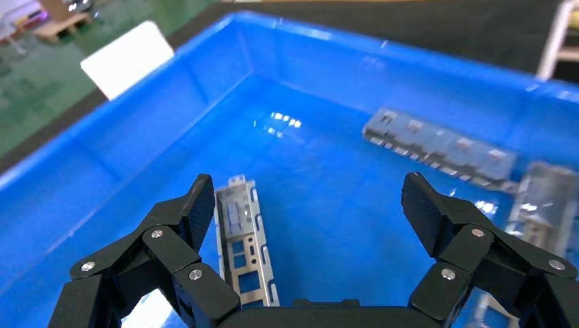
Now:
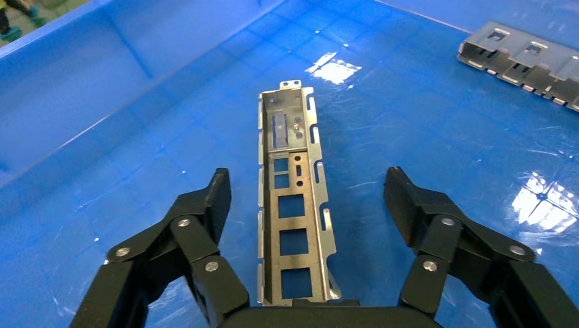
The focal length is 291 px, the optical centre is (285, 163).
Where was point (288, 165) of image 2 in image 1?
[243, 246]
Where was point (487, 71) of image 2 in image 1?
[384, 146]
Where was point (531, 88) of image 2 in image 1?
[414, 159]
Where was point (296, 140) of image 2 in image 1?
[247, 224]
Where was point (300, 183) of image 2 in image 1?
[254, 261]
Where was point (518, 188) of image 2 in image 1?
hidden
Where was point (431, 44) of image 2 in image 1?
[343, 128]
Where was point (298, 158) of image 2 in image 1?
[250, 239]
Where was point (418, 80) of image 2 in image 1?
[337, 159]
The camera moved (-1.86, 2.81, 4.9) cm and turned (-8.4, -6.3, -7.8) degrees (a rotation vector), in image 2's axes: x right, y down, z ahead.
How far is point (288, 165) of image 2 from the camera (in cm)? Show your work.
In image 1: (243, 246)
Lens distortion: small
Corrected for the turn = (243, 246) rotated by (8.4, 6.3, 7.8) degrees = (268, 197)
Parallax in y = 197 − 165 = 32 px
Pixels from centre = 197 − 163 = 34 px
Depth = (focal length × move down − pixels from centre × move ahead) / parallax = (291 × 2.81 − 34 × 4.9) / 32 = (817.71 − 166.6) / 32 = 651.11 / 32 = 20.3 cm
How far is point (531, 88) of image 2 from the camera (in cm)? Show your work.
In image 1: (414, 159)
Lens distortion: too large to triangulate
Depth by eye ≈ 20.9 cm
